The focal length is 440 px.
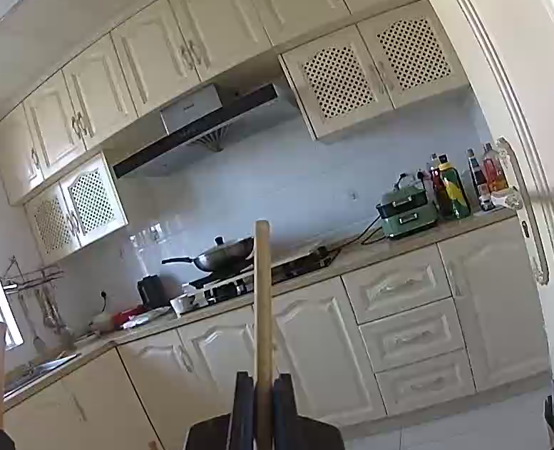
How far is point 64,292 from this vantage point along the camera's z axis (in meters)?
2.52

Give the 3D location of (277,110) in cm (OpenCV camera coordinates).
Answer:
(0.2, -52.1, 195.9)

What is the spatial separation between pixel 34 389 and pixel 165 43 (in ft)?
5.45

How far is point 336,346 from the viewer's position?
1748 mm

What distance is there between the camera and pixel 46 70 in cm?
215.2

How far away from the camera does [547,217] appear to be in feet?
1.87

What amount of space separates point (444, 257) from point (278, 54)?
1.13 metres

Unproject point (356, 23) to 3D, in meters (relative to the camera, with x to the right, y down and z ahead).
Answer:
(0.354, -0.909, 1.814)

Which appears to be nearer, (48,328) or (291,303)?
(291,303)

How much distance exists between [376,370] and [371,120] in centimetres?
106.6

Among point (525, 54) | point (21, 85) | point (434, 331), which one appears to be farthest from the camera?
point (21, 85)

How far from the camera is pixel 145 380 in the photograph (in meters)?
2.04

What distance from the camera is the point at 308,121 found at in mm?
1921

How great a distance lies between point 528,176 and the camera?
0.59 m

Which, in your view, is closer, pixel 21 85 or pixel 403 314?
pixel 403 314

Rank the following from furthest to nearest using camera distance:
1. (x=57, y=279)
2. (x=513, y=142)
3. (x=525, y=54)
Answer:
1. (x=57, y=279)
2. (x=513, y=142)
3. (x=525, y=54)

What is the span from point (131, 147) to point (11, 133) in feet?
2.71

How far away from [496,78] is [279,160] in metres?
1.70

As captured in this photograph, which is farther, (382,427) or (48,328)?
(48,328)

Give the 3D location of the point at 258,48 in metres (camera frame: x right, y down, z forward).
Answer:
(-0.076, -0.782, 1.848)

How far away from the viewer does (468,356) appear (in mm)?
1597

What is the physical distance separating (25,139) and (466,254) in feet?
7.82

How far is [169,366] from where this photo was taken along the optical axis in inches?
78.19
